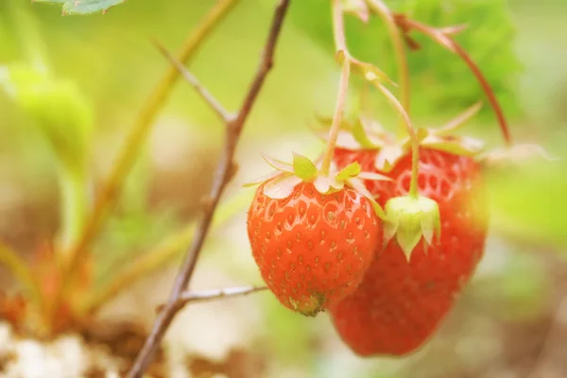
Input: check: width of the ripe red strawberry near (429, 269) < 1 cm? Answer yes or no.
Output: no
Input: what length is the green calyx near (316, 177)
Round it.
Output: about 2 cm
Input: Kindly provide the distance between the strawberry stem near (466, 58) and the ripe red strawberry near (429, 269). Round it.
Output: about 4 cm
